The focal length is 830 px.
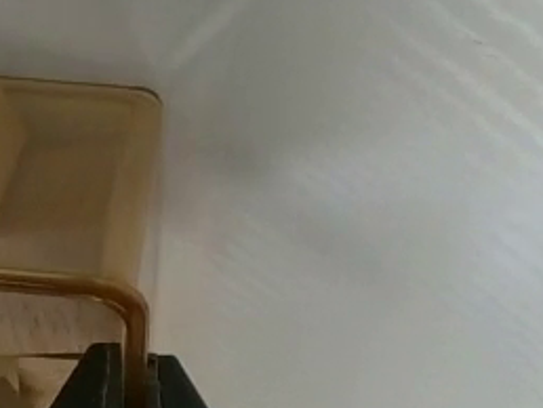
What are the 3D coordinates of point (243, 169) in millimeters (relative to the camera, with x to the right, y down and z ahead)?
(-6, -7, 168)

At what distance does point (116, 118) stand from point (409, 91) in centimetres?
5.3

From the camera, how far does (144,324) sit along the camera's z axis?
0.12 m

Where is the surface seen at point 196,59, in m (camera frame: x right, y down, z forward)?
(-0.014, -0.027, 0.156)

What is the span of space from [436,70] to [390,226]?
3.4cm

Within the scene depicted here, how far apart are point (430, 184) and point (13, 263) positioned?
83 millimetres

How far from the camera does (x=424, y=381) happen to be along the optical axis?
19.3 cm

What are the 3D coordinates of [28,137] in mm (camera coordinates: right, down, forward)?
(-43, -12, 144)

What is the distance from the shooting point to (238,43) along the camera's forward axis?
0.502 feet

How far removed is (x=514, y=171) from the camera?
6.29 inches

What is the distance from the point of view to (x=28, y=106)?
0.15 metres

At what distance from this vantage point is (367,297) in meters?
0.18

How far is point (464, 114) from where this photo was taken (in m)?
0.15

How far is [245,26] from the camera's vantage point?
0.15 meters

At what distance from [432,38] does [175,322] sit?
88mm

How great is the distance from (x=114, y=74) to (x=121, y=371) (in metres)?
0.07

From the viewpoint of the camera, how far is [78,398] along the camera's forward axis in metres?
0.11
